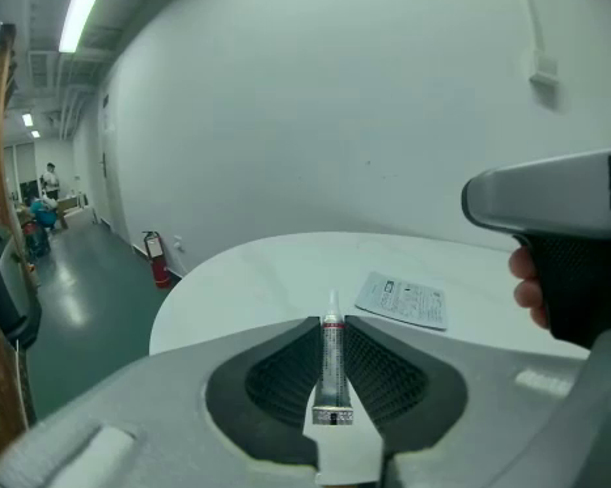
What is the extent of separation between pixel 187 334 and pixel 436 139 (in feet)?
2.383

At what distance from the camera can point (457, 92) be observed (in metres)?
0.360

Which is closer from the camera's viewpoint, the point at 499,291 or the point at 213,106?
the point at 499,291

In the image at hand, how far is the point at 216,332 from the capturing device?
0.277 meters

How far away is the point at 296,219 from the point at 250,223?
257mm

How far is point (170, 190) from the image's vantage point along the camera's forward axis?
46.54 inches

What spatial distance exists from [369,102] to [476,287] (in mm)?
590

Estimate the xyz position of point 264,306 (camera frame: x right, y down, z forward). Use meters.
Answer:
(-0.068, 0.105, 0.329)

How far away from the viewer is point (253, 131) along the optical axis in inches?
28.76

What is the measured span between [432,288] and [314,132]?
23.43 inches

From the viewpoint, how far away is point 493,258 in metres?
0.416

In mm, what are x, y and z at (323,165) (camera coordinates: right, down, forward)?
(59, -272, 647)

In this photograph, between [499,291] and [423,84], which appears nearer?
[499,291]

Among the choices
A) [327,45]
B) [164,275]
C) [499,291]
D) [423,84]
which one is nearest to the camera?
[499,291]

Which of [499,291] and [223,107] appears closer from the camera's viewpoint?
[499,291]

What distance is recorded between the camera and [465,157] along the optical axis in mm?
424

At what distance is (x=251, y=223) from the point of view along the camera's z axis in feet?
2.994

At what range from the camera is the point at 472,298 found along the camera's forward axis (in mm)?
294

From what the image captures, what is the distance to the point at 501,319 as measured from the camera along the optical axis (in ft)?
0.768

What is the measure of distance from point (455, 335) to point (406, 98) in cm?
61.4

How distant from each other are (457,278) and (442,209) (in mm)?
258

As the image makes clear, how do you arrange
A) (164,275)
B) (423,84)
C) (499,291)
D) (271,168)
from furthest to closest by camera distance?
(164,275), (271,168), (423,84), (499,291)

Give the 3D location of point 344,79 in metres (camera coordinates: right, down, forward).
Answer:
(0.110, -0.528, 0.497)
